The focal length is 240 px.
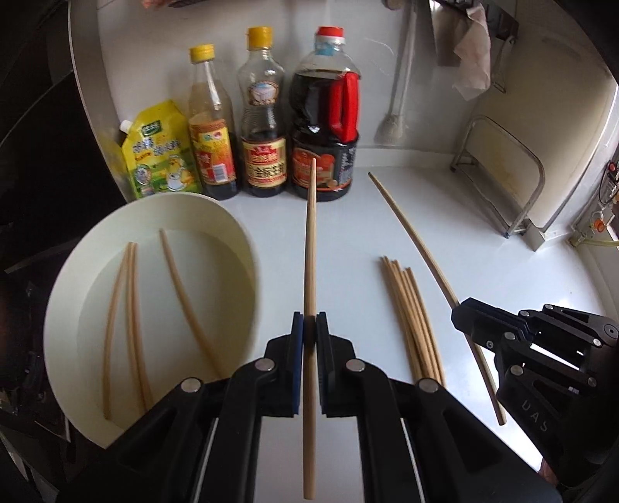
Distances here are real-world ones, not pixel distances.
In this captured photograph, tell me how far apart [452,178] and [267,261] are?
44.2 cm

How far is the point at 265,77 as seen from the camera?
0.720 ft

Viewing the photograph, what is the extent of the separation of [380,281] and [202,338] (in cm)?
21.5

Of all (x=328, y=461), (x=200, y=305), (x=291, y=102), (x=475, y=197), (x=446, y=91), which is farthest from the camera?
(x=475, y=197)

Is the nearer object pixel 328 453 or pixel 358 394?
pixel 358 394

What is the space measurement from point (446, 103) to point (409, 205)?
0.806 feet

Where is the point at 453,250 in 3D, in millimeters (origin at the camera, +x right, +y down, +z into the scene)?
(223, -13, 318)

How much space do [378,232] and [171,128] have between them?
1.194 feet

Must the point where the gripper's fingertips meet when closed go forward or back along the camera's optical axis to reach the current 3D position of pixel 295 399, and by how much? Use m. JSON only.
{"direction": "back", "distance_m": 0.061}

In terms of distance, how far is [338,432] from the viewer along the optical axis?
181 mm

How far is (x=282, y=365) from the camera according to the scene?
8.1 centimetres

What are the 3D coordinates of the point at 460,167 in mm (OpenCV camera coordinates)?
(346, -210, 432)

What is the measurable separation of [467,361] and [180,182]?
19.42 inches

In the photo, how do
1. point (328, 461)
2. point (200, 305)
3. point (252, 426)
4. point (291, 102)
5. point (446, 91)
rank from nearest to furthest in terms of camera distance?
point (252, 426)
point (328, 461)
point (200, 305)
point (291, 102)
point (446, 91)

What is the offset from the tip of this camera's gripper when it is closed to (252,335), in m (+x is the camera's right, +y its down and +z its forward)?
(-0.040, 0.019, 0.028)

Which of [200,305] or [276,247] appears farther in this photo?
[276,247]

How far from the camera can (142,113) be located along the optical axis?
256 mm

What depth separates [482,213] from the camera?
1.248 feet

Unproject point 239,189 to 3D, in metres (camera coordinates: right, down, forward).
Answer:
(-0.115, -0.116, 0.368)

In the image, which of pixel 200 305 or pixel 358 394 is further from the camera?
pixel 200 305

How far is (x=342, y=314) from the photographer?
25.7cm

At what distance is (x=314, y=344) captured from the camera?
11.7 centimetres

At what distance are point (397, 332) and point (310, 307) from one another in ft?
0.534

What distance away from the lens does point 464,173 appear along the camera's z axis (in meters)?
0.424

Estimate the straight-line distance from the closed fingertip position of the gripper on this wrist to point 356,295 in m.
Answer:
0.152

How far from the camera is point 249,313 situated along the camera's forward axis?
0.228m

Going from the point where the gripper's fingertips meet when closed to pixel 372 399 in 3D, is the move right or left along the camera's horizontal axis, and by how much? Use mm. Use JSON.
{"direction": "right", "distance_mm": 20}
